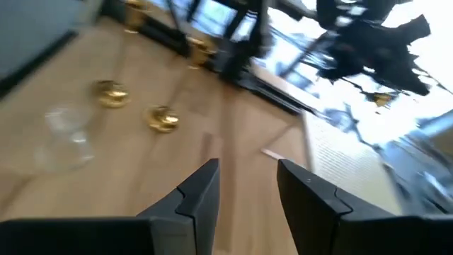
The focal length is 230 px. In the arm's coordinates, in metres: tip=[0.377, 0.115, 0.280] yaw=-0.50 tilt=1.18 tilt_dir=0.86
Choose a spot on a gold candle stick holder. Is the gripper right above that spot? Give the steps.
Gold candle stick holder: pixel (112, 96)
Where the gripper would land: below the picture
Offset right in the picture ≈ -0.126 m
Offset up in the picture ≈ 0.275 m
Picture right, in the arm's axes = (cos(yaw), sin(yaw)) = (cos(-0.50), sin(-0.50)) = (0.878, -0.479)
Picture up, in the arm's axes = (-sin(yaw), cos(yaw)) = (0.479, 0.878)
Move = offset right · picture right + offset up · picture up = -0.126 · (0.878, -0.479) + 0.275 · (0.479, 0.878) = (0.021, 0.302) m
Target = tip + move = (0.377, 0.115) + (0.021, 0.302) = (0.398, 0.417) m
Distance to move = √(0.021² + 0.302²) = 0.303 m
Lined up (within 0.02 m)? 0.303 ≥ 0.02, so no
